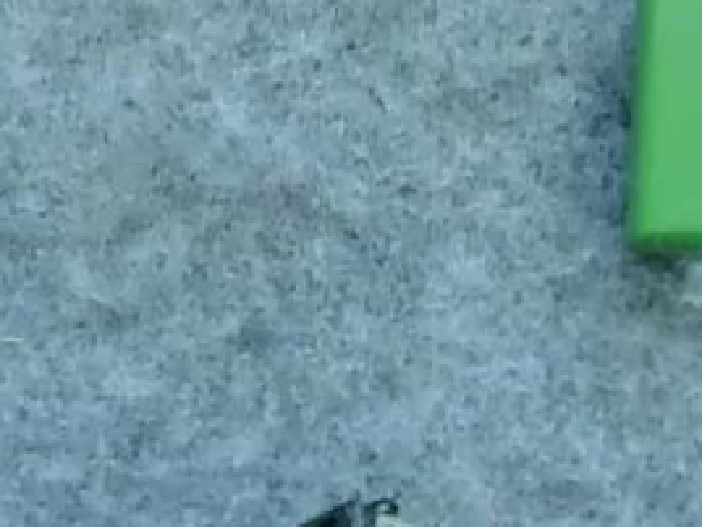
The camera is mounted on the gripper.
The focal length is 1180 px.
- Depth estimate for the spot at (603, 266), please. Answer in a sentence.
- The spot at (603, 266) has a depth from the camera of 5.2 inches.
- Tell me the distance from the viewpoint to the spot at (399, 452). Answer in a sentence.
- Seen from the camera, the spot at (399, 452) lies at a depth of 5.1 inches.
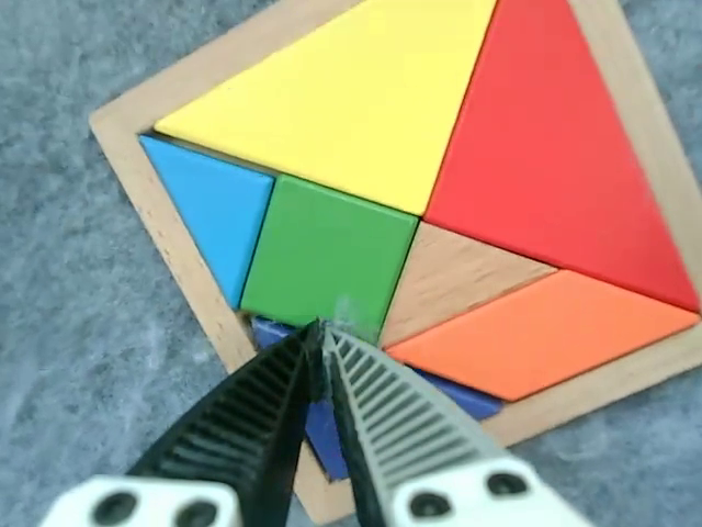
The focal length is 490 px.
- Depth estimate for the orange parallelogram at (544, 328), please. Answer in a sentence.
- The orange parallelogram at (544, 328) has a depth from the camera of 4.7 inches.
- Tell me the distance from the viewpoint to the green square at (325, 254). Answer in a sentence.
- Seen from the camera, the green square at (325, 254) lies at a depth of 4.8 inches.
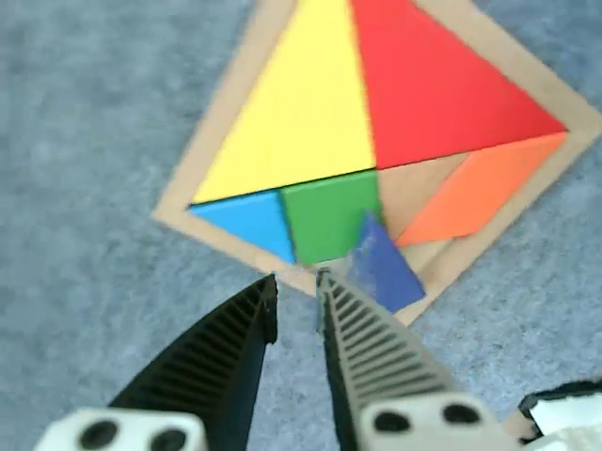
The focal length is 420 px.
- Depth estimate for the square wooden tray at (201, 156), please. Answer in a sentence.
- The square wooden tray at (201, 156) has a depth from the camera of 5.9 inches.
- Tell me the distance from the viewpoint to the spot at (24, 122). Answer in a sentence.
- Seen from the camera, the spot at (24, 122) lies at a depth of 5.8 inches.
